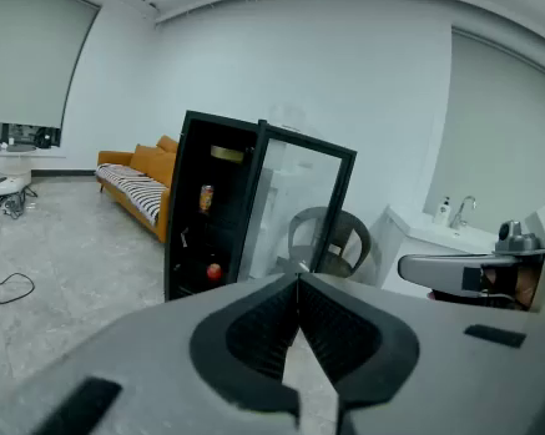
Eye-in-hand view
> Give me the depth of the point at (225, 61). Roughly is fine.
145 cm.
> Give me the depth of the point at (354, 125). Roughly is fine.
113 cm.
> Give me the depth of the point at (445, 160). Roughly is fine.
96 cm.
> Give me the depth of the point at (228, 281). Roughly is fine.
80 cm.
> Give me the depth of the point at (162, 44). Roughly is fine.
181 cm.
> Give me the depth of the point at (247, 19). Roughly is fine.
127 cm.
